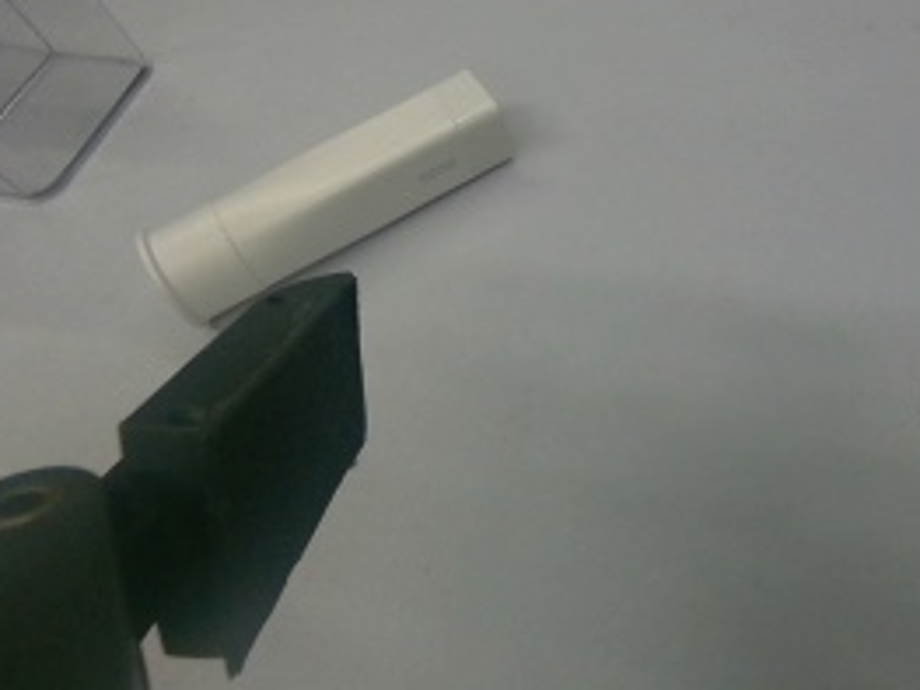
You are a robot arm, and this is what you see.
**For a 10 millimeters opening, is the tube narrow enough? True or false?**
false

